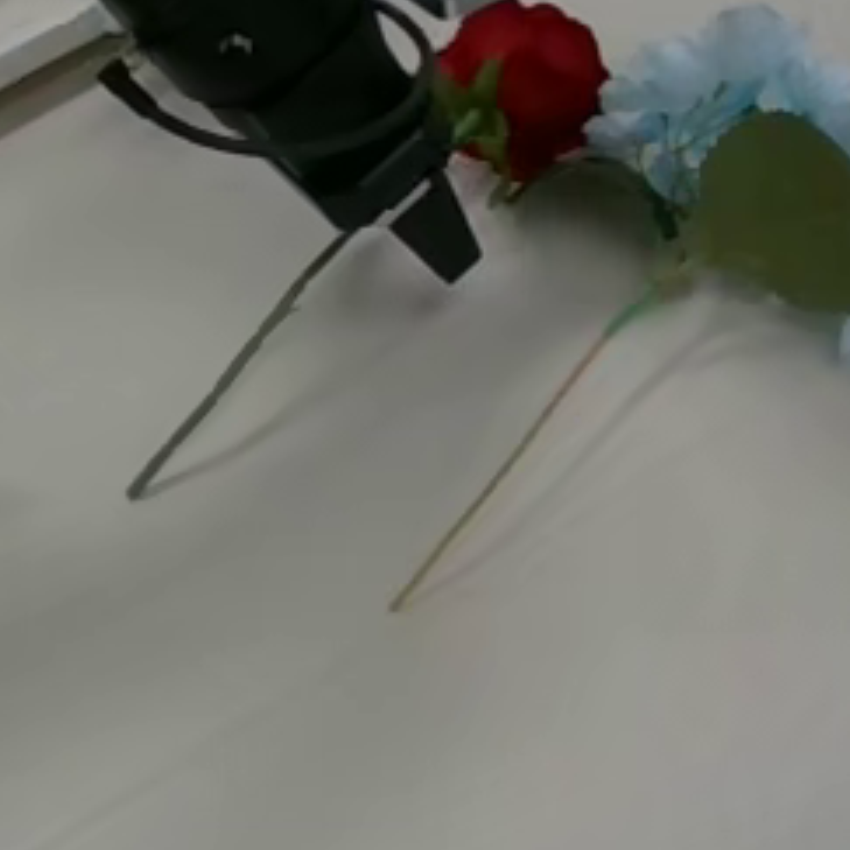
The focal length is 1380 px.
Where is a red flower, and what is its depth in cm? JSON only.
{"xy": [522, 89], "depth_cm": 63.7}
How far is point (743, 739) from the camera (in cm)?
47.4
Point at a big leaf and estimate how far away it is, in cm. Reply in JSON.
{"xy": [785, 208], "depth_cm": 53.0}
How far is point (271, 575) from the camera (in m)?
0.58
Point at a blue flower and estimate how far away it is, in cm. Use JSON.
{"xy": [662, 113], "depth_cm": 59.9}
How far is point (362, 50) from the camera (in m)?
0.52
